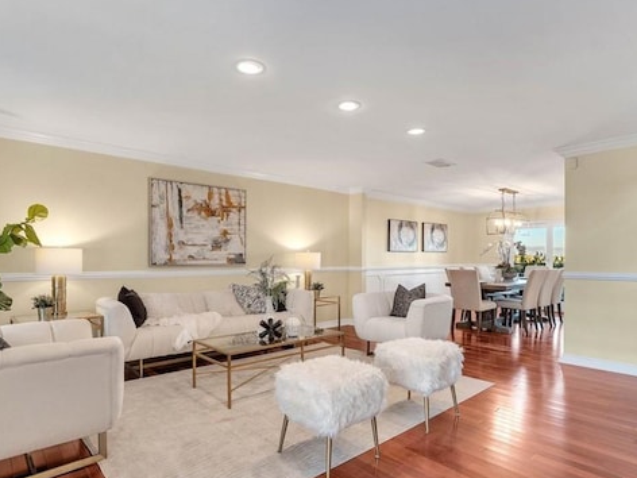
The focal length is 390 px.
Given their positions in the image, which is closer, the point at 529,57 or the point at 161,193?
the point at 529,57

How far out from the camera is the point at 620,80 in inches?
108

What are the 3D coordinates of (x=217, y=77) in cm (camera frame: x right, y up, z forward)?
(-68, 109, 269)

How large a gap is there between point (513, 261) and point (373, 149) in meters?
5.46

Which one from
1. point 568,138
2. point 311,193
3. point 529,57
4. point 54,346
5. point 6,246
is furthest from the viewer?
point 311,193

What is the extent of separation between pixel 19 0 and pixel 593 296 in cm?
535

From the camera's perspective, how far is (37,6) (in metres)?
1.94

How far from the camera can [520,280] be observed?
23.4ft

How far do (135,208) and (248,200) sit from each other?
59.7 inches

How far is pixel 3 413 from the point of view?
1.86 meters

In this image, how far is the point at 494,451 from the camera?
2374mm

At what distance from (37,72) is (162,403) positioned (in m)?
2.55

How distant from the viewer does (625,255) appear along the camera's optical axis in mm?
4100

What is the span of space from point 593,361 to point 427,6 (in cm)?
416

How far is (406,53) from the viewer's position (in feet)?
7.77

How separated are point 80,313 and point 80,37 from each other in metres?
2.76

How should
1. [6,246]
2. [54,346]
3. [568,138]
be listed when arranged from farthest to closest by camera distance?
[568,138] → [6,246] → [54,346]

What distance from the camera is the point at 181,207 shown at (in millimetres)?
4873

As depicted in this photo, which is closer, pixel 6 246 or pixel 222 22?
pixel 222 22

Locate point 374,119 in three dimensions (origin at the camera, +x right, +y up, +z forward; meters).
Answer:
(0.49, 1.05, 3.50)

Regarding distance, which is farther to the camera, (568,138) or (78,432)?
(568,138)

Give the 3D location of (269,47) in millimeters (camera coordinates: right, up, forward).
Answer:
(-284, 1098, 2309)

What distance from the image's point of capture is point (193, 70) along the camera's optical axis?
260cm
